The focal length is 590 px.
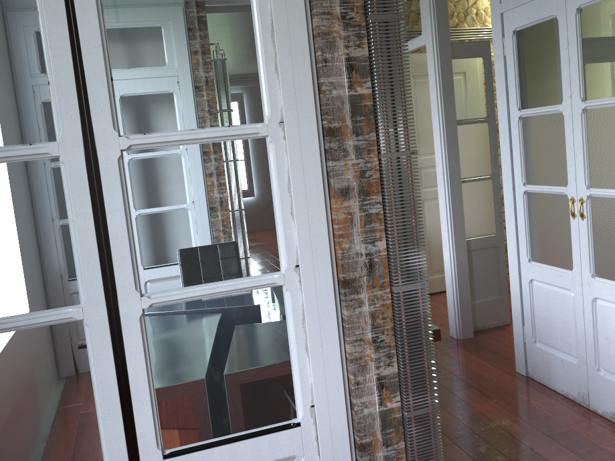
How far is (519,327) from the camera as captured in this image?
11.9ft

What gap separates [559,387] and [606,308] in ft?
2.20

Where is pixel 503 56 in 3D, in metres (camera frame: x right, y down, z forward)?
(1.14, -1.01, 3.39)

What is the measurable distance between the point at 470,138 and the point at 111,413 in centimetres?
348

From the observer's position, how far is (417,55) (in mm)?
5425

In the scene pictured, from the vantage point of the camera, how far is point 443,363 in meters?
4.00

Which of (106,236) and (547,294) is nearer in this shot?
(106,236)

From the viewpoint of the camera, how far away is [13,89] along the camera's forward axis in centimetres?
148

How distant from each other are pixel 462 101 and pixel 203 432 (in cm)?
336

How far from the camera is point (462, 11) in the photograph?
5.54 m

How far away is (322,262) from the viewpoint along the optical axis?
68.4 inches

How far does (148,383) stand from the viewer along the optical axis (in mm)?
1648

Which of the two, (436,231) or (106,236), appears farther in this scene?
(436,231)

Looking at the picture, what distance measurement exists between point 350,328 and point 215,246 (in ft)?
1.55

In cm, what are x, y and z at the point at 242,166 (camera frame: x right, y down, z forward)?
(-18, -18, 167)

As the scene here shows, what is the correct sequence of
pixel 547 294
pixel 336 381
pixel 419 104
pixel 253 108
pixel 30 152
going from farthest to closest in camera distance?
pixel 419 104, pixel 547 294, pixel 336 381, pixel 253 108, pixel 30 152

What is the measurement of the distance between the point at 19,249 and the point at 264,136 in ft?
2.31

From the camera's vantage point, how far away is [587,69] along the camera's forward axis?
9.26 feet

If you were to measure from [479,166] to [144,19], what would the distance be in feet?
11.0

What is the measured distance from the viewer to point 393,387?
1.83 m

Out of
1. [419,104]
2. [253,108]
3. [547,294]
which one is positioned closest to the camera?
[253,108]

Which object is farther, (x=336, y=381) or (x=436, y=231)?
(x=436, y=231)

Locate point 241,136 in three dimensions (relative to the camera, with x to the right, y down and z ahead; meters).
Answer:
(-0.18, -0.26, 1.65)
